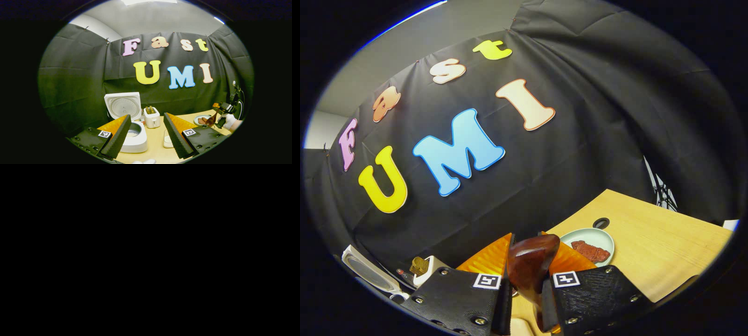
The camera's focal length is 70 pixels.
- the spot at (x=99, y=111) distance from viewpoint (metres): 0.821
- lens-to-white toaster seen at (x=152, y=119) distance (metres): 0.558
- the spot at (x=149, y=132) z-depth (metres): 0.512
